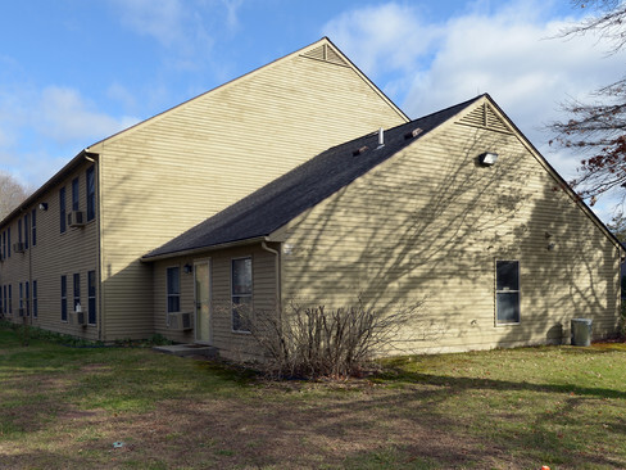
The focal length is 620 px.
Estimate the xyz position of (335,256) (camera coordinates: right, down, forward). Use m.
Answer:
(0.44, 0.41, 12.12)

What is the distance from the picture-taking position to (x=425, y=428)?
709cm

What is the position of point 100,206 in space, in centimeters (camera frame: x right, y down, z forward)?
(-552, -75, 1608)

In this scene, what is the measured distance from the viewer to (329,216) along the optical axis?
12061 mm

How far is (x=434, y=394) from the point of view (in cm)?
892

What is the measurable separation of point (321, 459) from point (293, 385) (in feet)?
11.9

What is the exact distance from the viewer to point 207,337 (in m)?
14.7

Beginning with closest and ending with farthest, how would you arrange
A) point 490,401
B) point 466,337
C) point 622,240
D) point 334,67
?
point 490,401 → point 466,337 → point 334,67 → point 622,240

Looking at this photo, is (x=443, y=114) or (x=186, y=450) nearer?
(x=186, y=450)

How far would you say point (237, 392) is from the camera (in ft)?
30.2

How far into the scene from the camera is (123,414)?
7937mm

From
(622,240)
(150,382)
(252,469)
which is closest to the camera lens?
(252,469)

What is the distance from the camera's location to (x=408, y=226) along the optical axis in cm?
1314

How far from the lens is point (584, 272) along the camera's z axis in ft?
51.8

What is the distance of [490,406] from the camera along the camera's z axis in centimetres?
820

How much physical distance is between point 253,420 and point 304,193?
22.9 ft

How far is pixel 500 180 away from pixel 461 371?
5491 millimetres

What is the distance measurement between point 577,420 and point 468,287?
6.45 m

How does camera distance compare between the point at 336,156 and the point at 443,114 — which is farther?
the point at 336,156

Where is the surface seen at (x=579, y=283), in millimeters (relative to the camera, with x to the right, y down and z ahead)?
(6661, 1203, 15684)

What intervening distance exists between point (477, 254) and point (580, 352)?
10.0ft

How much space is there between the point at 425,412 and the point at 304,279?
4.41 m
